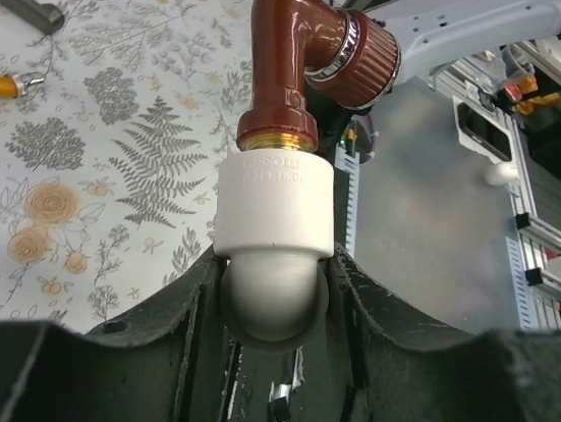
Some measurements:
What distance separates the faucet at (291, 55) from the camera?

The faucet at (291, 55) lies at roughly 13.5 centimeters from the camera.

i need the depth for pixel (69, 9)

In camera coordinates, pixel (69, 9) has a depth of 43.3 centimeters.

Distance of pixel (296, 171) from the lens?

The depth of pixel (296, 171) is 11.5 centimeters.

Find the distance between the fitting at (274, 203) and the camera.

From where the picture was taken, the fitting at (274, 203) is about 11.1 centimeters away.

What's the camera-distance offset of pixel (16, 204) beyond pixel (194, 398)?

In this image, pixel (16, 204) is behind pixel (194, 398) by roughly 25.3 centimeters.

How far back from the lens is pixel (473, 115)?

Pixel (473, 115) appears at a camera distance of 81.9 centimeters.

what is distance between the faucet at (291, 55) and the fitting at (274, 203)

Taking depth into account, the faucet at (291, 55) and the fitting at (274, 203) are 5.7 centimeters apart.

